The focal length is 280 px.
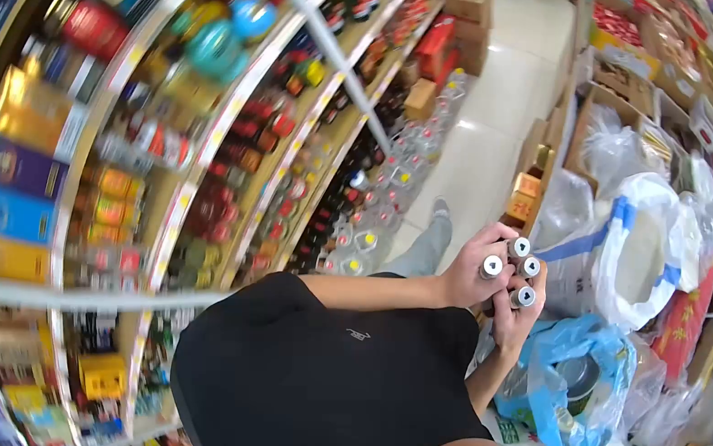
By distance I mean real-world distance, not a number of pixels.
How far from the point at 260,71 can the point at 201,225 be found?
499 millimetres

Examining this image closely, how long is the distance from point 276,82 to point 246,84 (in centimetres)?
22.9

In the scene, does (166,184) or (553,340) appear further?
(166,184)

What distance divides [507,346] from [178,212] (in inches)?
29.20

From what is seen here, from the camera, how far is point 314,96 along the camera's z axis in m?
0.879

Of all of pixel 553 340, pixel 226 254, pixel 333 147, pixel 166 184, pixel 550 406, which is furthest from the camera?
pixel 333 147

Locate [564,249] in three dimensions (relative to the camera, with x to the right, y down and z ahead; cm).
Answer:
(54.1, 7.5, 58.6)

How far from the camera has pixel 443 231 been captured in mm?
1361

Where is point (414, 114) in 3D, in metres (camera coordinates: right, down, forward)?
(0.326, -0.613, 1.487)

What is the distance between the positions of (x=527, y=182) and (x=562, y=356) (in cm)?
83.7

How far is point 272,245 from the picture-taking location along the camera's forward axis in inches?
43.52

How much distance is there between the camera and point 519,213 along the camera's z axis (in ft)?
3.106

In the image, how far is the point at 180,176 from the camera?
582mm

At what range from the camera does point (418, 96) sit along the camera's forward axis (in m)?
1.424

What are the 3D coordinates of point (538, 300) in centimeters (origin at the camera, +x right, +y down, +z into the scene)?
(25.7, 11.3, 32.9)

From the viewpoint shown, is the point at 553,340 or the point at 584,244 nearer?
the point at 553,340

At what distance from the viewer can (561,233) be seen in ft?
2.100

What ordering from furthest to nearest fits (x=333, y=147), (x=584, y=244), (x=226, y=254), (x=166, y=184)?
(x=333, y=147) > (x=226, y=254) > (x=166, y=184) > (x=584, y=244)

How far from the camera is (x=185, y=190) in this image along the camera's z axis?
1.952 feet

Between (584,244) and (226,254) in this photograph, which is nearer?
(584,244)

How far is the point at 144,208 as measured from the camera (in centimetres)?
62.9

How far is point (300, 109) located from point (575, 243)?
0.918 m

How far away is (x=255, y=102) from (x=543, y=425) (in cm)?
110.7
